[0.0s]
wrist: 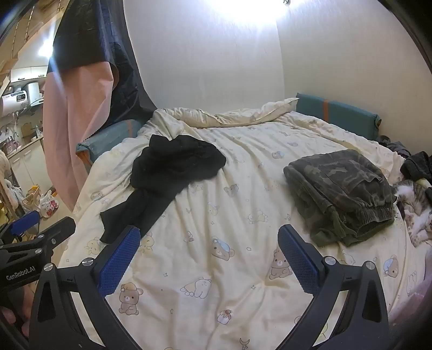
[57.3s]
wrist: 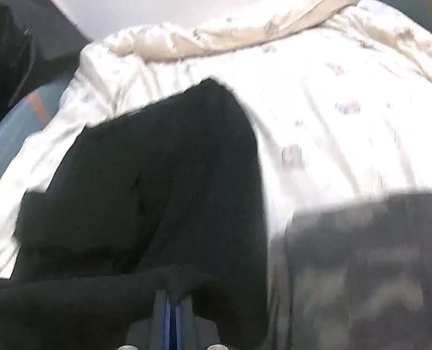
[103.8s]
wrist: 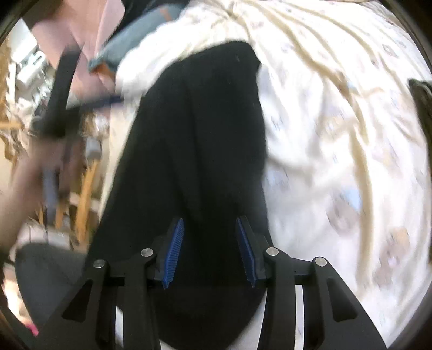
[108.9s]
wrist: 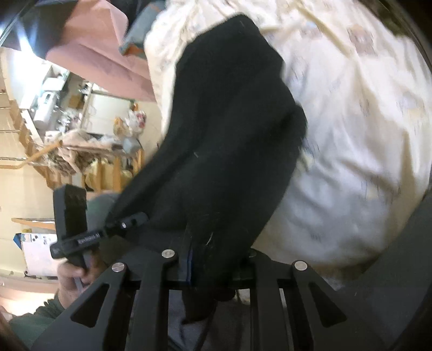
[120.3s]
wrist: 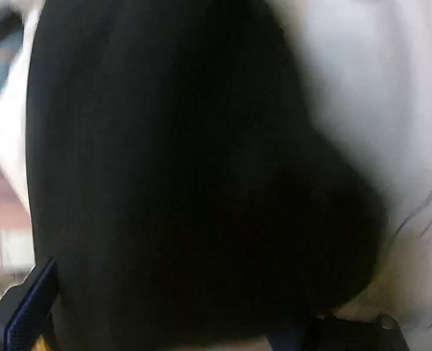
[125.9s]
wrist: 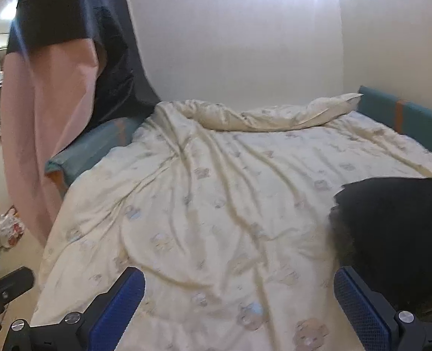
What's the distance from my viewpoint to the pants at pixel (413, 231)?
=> Roughly 0.230 metres
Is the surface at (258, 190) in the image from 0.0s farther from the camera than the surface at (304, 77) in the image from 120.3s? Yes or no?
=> Yes
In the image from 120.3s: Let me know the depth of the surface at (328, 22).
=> Roughly 0.077 metres
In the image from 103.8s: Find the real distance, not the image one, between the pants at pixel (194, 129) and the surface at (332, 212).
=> Roughly 0.192 metres
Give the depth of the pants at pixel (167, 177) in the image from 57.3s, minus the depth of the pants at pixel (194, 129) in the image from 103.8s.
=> 0.292 metres
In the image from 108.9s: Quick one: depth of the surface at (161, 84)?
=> Roughly 0.503 metres
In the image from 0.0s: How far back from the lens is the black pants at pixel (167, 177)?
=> Roughly 0.525 metres
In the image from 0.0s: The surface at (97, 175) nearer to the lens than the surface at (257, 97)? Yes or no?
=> Yes
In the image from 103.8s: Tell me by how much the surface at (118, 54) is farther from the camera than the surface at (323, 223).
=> Roughly 0.172 metres
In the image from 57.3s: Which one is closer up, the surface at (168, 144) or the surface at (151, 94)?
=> The surface at (168, 144)
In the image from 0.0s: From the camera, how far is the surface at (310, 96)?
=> Roughly 1.087 metres
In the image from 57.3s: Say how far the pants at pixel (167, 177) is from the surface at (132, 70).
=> Roughly 0.581 metres
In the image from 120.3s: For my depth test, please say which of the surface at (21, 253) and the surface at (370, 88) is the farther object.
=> The surface at (21, 253)
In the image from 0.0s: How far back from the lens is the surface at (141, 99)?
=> Roughly 1.017 metres
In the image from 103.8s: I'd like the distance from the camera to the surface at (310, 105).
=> Roughly 0.187 metres
